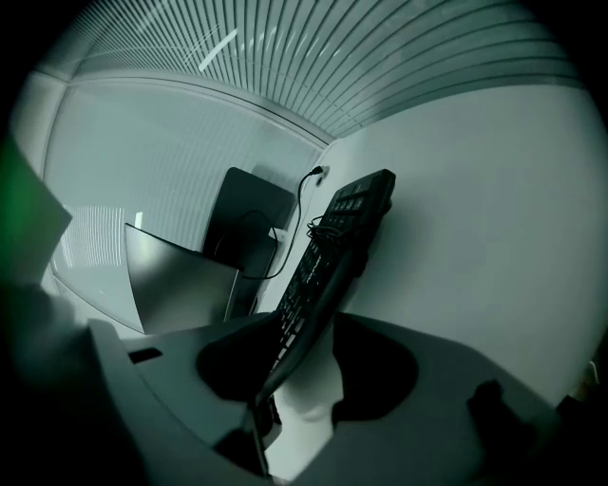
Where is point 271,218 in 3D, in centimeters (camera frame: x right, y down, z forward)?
(-11.6, -8.0, 47.0)

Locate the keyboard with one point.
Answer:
[332, 256]

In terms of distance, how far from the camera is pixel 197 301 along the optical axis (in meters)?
0.349

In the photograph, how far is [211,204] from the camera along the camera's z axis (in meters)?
0.457

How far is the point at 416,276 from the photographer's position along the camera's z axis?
10.8 centimetres

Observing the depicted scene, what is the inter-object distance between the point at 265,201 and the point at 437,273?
17.88 inches

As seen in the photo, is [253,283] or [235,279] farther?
[253,283]

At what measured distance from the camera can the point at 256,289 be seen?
1.824ft

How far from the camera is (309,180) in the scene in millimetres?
464

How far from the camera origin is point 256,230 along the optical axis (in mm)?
468

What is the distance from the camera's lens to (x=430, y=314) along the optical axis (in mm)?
85

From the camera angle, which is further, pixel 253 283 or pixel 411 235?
pixel 253 283

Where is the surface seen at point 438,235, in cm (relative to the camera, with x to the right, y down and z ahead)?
(11.5, -0.6, 9.9)

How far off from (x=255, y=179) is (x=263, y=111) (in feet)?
0.812

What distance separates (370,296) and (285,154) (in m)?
0.516

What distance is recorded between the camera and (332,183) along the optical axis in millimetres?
308

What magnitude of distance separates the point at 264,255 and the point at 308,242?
24.9cm

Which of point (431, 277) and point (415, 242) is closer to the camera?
point (431, 277)
